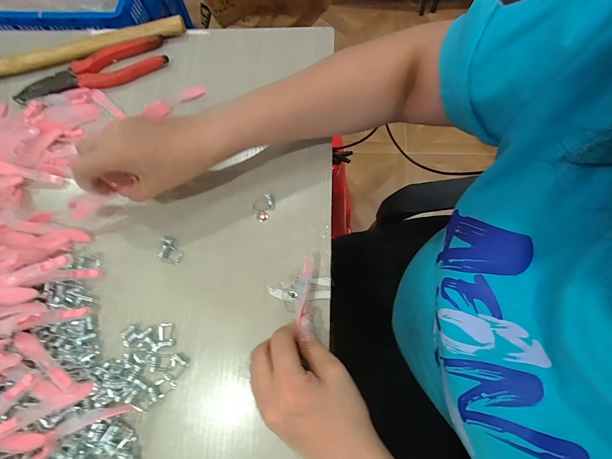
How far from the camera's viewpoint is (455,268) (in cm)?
23.4

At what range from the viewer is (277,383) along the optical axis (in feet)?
0.709

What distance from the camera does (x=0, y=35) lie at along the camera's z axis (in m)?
0.425

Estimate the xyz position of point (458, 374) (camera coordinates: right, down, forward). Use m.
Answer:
(0.114, 0.108, 0.217)

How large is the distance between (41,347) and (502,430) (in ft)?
1.252

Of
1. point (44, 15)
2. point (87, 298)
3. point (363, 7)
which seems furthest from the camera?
point (363, 7)

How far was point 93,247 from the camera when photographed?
31.9 cm

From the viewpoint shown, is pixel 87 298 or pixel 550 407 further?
pixel 87 298

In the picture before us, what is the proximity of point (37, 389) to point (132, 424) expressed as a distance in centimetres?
8.4

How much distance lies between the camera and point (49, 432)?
0.248 metres

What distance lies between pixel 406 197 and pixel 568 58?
0.277m

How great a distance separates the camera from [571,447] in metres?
0.160

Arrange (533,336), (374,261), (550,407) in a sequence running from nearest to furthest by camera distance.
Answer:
(550,407) → (533,336) → (374,261)

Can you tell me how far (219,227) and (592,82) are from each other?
309 millimetres

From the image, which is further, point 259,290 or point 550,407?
point 259,290

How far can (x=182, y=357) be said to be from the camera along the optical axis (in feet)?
0.919

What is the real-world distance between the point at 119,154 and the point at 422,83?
0.275 metres

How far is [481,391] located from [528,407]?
1.04 inches

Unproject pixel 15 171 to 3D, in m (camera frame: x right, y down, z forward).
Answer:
(-0.329, -0.065, 0.337)

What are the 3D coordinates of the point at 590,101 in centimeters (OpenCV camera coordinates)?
(16.2, -7.3, 16.7)

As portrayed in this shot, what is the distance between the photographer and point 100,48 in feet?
1.275

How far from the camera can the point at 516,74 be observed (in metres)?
0.197

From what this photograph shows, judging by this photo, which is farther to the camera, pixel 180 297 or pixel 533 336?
pixel 180 297
